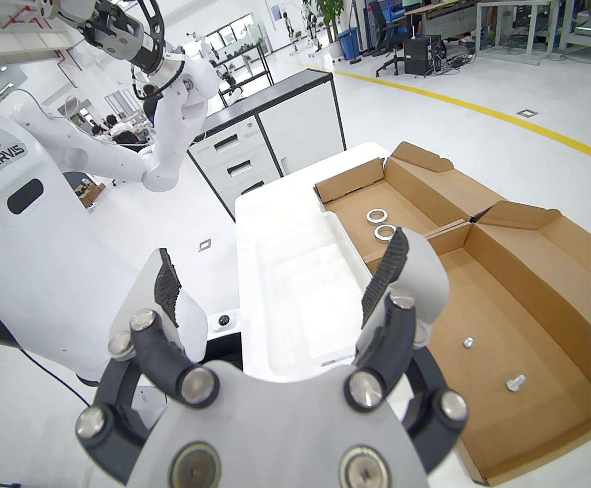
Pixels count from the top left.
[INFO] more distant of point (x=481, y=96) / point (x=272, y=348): Point (x=481, y=96)
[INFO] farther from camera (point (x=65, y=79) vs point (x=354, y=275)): Point (x=65, y=79)
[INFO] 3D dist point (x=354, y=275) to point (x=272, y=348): 22.3 cm
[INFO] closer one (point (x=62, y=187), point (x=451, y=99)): Point (x=62, y=187)
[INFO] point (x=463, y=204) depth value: 43.6 cm
